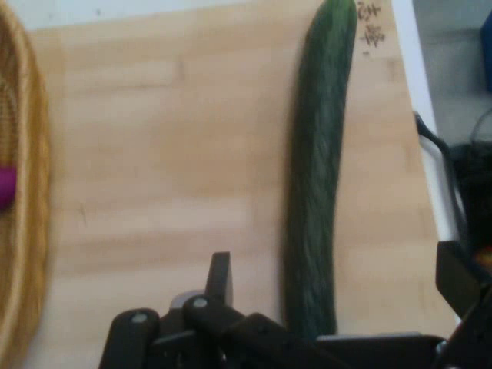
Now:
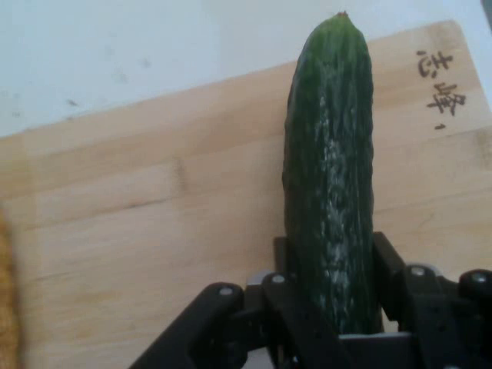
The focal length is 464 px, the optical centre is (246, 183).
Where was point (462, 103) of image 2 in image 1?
[382, 39]
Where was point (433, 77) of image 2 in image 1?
[366, 20]
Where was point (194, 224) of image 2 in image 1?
[188, 104]
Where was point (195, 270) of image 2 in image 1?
[186, 135]
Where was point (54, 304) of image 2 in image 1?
[78, 150]
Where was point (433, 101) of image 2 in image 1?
[363, 35]
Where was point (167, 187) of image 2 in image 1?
[170, 77]
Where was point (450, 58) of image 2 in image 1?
[379, 8]
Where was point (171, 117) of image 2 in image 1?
[176, 28]
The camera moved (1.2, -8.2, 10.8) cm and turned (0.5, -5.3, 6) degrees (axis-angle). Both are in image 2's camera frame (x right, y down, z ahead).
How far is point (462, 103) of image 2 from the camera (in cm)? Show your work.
Same point in image 1: (382, 39)
Lens distortion: small
Corrected for the turn = (382, 39) rotated by (-0.5, 5.3, -6) degrees = (413, 23)
Disparity in y = 23 − 103 = -80 px
Pixels from centre = 23 − 183 = -160 px
Depth = (focal length × move down − pixels from centre × move ahead) ÷ disparity = (464 × (-8.2) − (-160) × 10.8) ÷ (-80) = (-3804.8 − (-1728)) ÷ (-80) = -2076.8 ÷ (-80) = 26.0 cm
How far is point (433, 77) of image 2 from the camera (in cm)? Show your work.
Same point in image 1: (366, 20)
Lens distortion: small
Corrected for the turn = (366, 20) rotated by (-0.5, 5.3, -6) degrees = (394, 6)
Disparity in y = 6 − 77 = -71 px
Pixels from centre = 6 − 183 = -177 px
Depth = (focal length × move down − pixels from centre × move ahead) ÷ disparity = (464 × (-8.2) − (-177) × 10.8) ÷ (-71) = (-3804.8 − (-1911.6)) ÷ (-71) = -1893.2 ÷ (-71) = 26.7 cm
